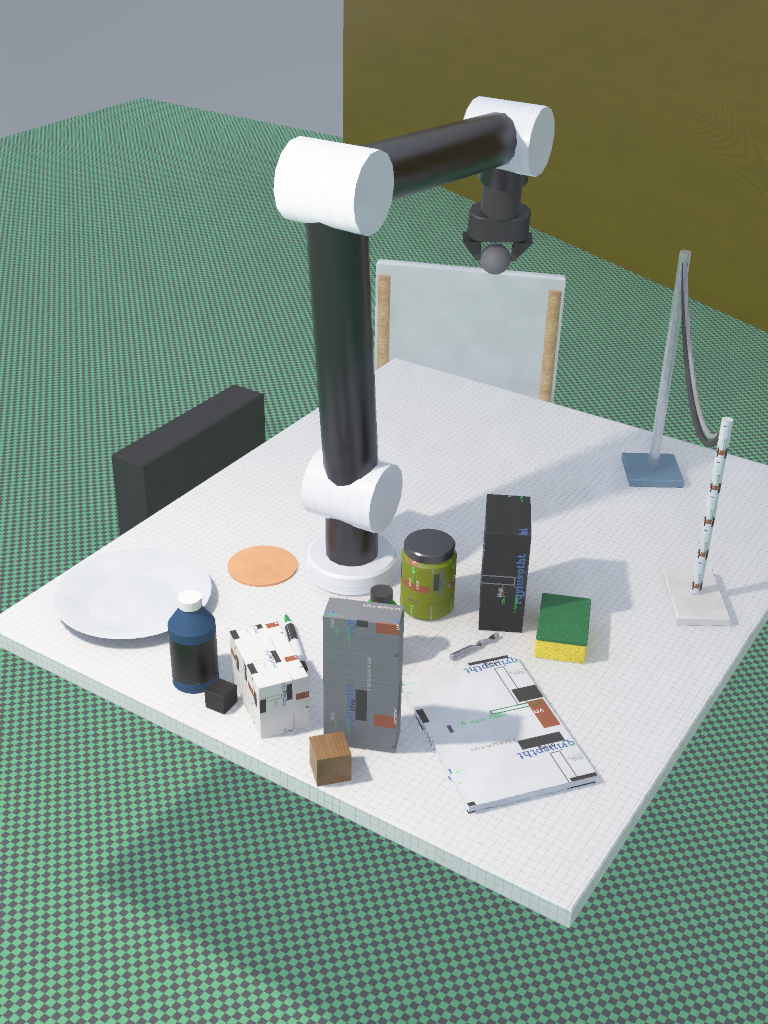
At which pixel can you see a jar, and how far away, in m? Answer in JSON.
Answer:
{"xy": [428, 574], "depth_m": 1.728}

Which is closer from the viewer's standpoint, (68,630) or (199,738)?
(199,738)

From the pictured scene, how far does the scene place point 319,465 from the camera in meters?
1.773

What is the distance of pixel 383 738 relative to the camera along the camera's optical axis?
1533 mm

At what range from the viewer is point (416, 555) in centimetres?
172.1

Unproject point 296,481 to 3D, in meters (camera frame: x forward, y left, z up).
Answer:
(2.099, 0.147, 0.051)

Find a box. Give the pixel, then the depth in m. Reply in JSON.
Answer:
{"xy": [505, 563], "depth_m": 1.696}

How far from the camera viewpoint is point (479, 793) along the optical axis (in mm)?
1471

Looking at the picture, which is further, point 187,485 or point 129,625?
point 187,485

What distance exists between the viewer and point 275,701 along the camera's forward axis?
1539mm

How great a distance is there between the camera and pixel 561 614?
1734 millimetres

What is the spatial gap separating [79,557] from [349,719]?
6.262 ft

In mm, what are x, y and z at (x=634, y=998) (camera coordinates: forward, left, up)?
(2160, -432, -840)

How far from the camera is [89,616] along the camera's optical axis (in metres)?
1.759

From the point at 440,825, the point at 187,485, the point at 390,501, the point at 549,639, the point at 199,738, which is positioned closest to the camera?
the point at 440,825

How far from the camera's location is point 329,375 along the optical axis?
1.647 meters

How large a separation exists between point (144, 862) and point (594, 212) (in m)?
3.644

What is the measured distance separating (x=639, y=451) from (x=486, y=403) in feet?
1.027

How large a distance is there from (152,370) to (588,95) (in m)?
2.155
